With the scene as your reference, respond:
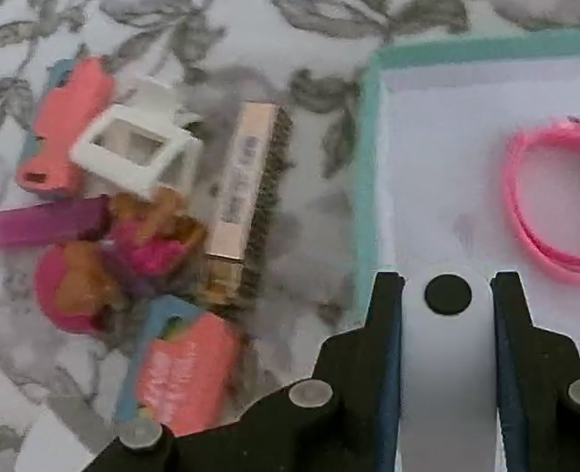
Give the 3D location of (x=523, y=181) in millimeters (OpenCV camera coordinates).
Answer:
(87, -19, 193)

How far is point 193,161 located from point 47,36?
156 mm

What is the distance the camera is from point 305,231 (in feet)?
0.723

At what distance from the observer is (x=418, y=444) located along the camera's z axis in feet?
0.346

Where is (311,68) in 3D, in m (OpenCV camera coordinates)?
(0.008, -0.073, 0.237)

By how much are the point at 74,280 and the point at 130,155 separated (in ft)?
0.192

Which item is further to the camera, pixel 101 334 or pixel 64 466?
pixel 101 334

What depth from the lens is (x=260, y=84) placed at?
0.796 ft

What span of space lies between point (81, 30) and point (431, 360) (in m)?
0.281

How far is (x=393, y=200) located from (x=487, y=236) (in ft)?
0.126

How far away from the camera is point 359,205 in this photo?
18.4cm

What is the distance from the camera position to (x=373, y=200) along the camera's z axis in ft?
0.621

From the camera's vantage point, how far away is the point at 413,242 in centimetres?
20.2

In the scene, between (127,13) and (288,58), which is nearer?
(288,58)

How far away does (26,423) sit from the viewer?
0.793ft

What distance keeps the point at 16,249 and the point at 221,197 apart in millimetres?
133

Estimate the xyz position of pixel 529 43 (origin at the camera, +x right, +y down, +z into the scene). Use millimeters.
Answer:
(87, -71, 181)

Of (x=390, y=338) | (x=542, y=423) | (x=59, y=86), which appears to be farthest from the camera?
(x=59, y=86)

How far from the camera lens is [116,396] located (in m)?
0.229

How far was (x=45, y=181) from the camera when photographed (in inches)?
9.65

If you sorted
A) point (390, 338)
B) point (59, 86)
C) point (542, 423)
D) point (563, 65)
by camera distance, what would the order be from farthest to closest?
point (59, 86) → point (563, 65) → point (390, 338) → point (542, 423)

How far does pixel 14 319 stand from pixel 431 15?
0.252 meters

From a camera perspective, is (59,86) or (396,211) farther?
(59,86)
